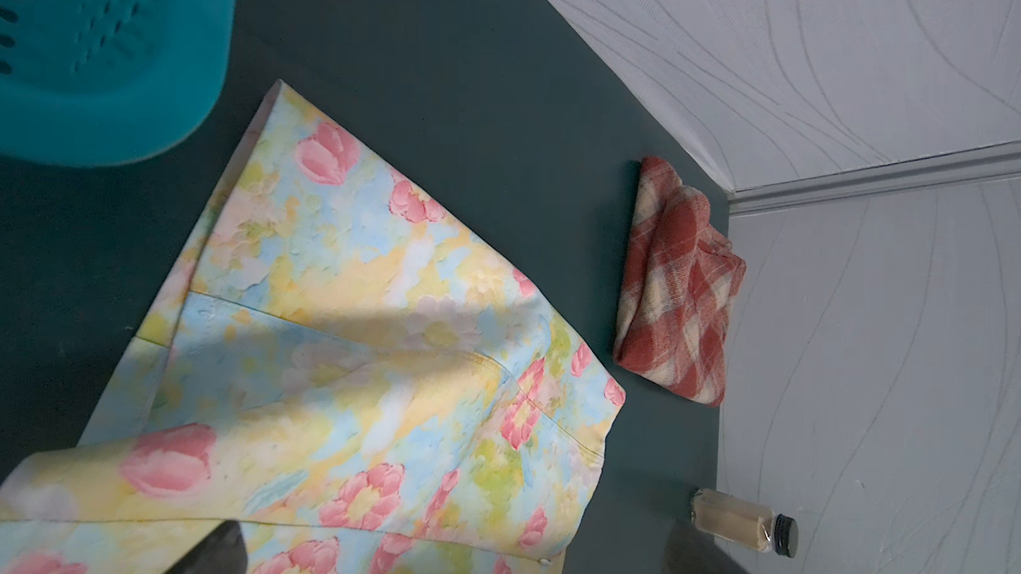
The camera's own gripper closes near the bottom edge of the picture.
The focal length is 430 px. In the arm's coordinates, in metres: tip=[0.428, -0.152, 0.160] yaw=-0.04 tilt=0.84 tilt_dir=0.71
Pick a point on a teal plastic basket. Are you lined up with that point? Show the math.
Teal plastic basket: at (40, 51)
Going straight down, the gripper lands at: (283, 455)
Offset right in the image: about -0.082 m
Offset up in the image: about 0.146 m
Image right, in the arm's axes = (cos(yaw), sin(yaw)) = (cos(-0.04), sin(-0.04)) = (0.999, -0.040)
Image up, in the arm's axes = (-sin(yaw), cos(yaw)) = (0.040, 0.999)
Move = offset right * image right + offset up * image up = -0.082 * (0.999, -0.040) + 0.146 * (0.040, 0.999) = (-0.076, 0.149) m
Target = tip + move = (0.428, -0.152) + (-0.076, 0.149) = (0.352, -0.003) m
Length of the move = sqrt((-0.076)^2 + 0.149^2) = 0.167 m
Lined up (within 0.02 m)? 0.167 >= 0.02, so no
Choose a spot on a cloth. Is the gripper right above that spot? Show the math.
Cloth: at (684, 272)
Going straight down, the gripper lands at: (283, 455)
Offset right in the image: about 0.384 m
Offset up in the image: about 0.106 m
Image right, in the arm's axes = (cos(yaw), sin(yaw)) = (cos(-0.04), sin(-0.04)) = (0.999, -0.040)
Image up, in the arm's axes = (-sin(yaw), cos(yaw)) = (0.040, 0.999)
Move = offset right * image right + offset up * image up = 0.384 * (0.999, -0.040) + 0.106 * (0.040, 0.999) = (0.388, 0.091) m
Target = tip + move = (0.428, -0.152) + (0.388, 0.091) = (0.816, -0.061) m
Length of the move = sqrt(0.388^2 + 0.091^2) = 0.399 m
Lined up (within 0.02 m)? 0.399 >= 0.02, so no
